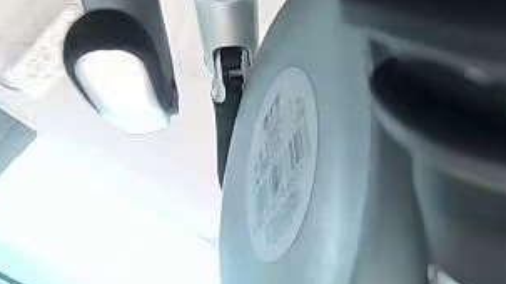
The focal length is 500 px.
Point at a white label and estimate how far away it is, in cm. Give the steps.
Position in the image: (283, 151)
Edges: (275, 260), (289, 68)
Apparent size = √((289 - 275)² + (260 - 68)²) = 193 px
Physical size ≈ 3.7 cm
Depth = focal length × physical size / apparent size = 500 × 3.7 / 193 = 9.6 cm
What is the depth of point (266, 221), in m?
0.098
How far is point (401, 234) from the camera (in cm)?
7.7
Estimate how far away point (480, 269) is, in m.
0.065
